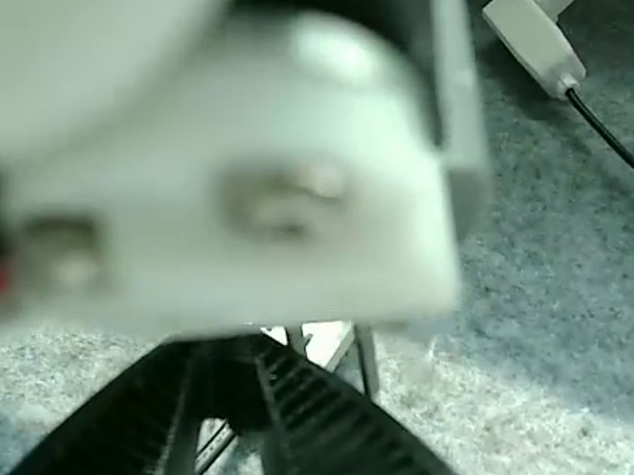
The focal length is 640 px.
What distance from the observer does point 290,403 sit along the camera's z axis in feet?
0.323

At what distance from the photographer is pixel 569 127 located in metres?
0.287

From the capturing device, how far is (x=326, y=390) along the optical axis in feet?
0.333

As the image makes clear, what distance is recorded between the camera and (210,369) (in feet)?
0.358

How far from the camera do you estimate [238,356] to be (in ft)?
0.359

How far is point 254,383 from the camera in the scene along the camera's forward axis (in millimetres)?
105

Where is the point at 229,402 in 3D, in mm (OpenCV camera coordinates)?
(-15, 28, 110)

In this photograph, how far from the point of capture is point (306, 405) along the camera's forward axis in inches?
3.87

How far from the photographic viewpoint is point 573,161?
277 mm

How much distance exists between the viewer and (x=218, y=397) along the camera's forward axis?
11.1 centimetres
